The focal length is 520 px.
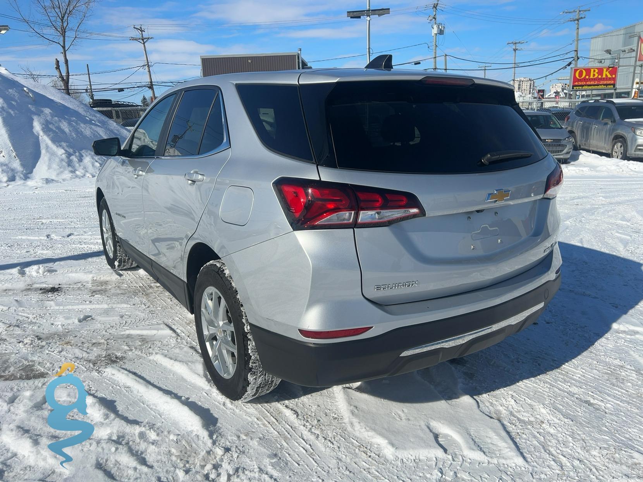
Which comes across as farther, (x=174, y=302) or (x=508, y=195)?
(x=174, y=302)

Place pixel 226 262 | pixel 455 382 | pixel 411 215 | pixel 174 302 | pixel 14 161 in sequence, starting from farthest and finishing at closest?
pixel 14 161
pixel 174 302
pixel 455 382
pixel 226 262
pixel 411 215

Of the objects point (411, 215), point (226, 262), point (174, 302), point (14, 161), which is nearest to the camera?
point (411, 215)

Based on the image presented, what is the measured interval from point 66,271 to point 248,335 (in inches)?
149

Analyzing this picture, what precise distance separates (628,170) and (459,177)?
13523 mm

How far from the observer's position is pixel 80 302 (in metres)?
4.68

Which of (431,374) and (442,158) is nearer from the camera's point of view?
(442,158)

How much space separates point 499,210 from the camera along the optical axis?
262 cm

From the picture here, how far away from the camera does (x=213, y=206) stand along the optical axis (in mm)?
2834

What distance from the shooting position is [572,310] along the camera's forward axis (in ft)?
14.1

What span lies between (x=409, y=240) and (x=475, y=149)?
0.66 meters

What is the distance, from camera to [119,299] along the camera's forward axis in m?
4.77

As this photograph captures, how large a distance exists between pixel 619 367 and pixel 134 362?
3.22m

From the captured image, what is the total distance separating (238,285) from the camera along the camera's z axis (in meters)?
2.62

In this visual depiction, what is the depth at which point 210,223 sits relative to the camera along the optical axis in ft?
9.39

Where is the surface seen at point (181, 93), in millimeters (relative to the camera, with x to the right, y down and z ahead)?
(-1027, -1079, 3801)

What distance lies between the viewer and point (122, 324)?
420cm

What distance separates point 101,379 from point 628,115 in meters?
17.1

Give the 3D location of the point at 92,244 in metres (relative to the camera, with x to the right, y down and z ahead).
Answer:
(-2.96, 0.05, 6.71)

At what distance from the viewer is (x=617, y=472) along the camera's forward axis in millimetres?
2410

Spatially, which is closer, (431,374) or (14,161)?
(431,374)

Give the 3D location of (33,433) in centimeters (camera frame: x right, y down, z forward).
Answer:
(-150, 101, 270)

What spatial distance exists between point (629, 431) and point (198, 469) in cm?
222
